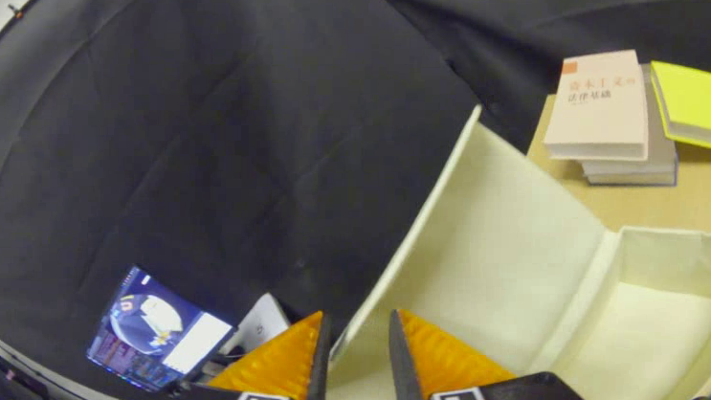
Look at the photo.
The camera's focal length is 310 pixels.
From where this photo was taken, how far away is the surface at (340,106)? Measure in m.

approximately 0.721 m

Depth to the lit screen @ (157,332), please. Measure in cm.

approximately 53.5 cm

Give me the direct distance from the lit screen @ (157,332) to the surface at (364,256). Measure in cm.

approximately 60.6 cm

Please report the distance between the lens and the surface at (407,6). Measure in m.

approximately 0.665 m

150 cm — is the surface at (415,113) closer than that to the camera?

yes

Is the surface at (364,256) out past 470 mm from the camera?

yes

